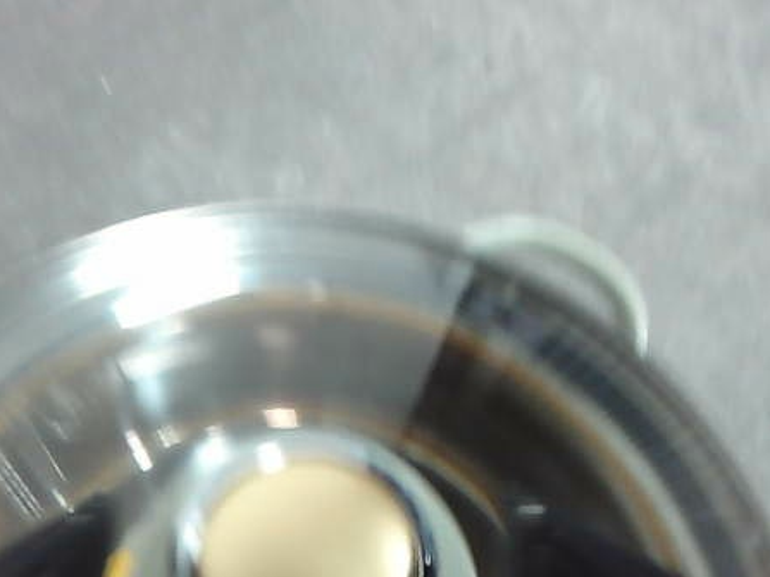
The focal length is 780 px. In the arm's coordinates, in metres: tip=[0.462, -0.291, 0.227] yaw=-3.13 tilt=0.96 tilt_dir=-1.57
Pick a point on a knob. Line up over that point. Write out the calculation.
Knob: at (309, 572)
Spot straight below the gripper: (307, 523)
Error right in the picture ≈ 0.000 m
Error up in the picture ≈ -0.009 m
Picture right, in the arm's axes = (cos(yaw), sin(yaw)) = (cos(-3.13), sin(-3.13)) = (-1.000, -0.012)
Picture up, in the arm's axes = (-sin(yaw), cos(yaw)) = (0.012, -1.000)
Move = error right × picture right + error up × picture up = 0.000 × (-1.000, -0.012) + (-0.009) × (0.012, -1.000) = (0.000, 0.009) m
New position = tip + move = (0.462, -0.291) + (0.000, 0.009) = (0.462, -0.282) m
Distance to move = √(0.000² + 0.009²) = 0.009 m
Lined up before the move (within 0.02 m)? 0.009 < 0.02, so yes
